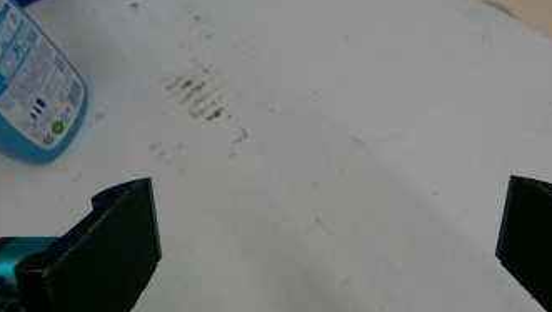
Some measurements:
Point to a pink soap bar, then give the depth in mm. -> The camera can't see the pink soap bar from here.
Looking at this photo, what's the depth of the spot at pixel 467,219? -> 240 millimetres
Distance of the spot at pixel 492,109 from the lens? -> 281 millimetres
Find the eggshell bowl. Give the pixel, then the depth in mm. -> I can't tell, because I don't see any eggshell bowl.
